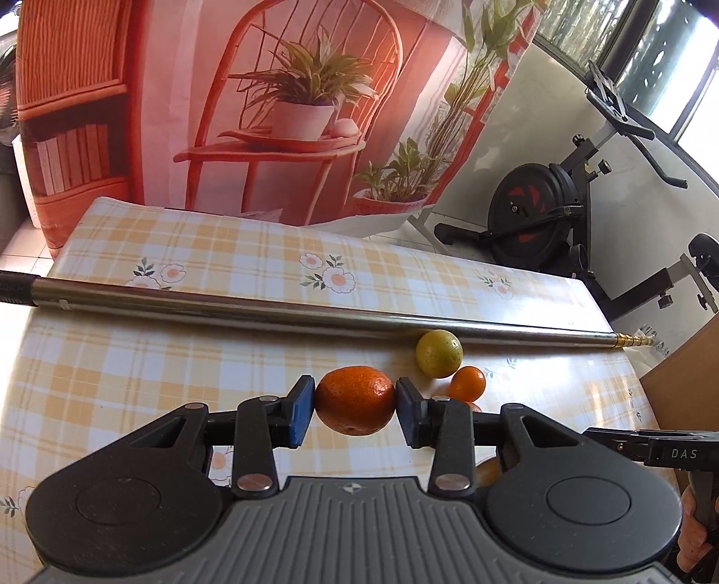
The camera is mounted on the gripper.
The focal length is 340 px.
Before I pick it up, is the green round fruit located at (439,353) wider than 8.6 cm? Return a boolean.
False
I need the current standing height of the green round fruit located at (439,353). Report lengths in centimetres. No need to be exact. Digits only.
4
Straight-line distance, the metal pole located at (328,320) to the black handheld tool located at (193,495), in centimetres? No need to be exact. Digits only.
25
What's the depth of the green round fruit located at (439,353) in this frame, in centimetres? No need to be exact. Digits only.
30
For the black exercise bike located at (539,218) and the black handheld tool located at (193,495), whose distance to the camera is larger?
black exercise bike
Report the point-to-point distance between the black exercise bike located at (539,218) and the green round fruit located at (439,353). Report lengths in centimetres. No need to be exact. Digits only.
110
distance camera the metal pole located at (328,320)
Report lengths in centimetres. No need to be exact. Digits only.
30
